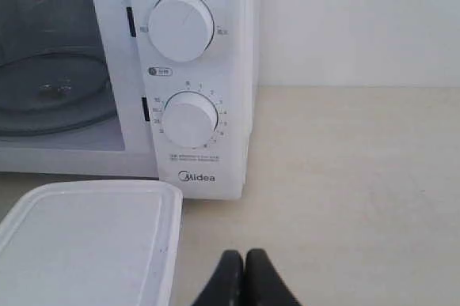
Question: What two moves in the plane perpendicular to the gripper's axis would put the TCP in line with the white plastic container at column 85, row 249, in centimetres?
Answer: 11.5 cm to the left, 7.9 cm down

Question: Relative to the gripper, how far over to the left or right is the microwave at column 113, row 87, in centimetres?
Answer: 11.9 cm to the left

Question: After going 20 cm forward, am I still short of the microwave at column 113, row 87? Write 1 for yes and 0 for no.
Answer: 1

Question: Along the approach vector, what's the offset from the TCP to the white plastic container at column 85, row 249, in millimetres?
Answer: 147 mm

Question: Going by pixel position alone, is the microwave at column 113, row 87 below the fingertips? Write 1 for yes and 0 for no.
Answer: 0

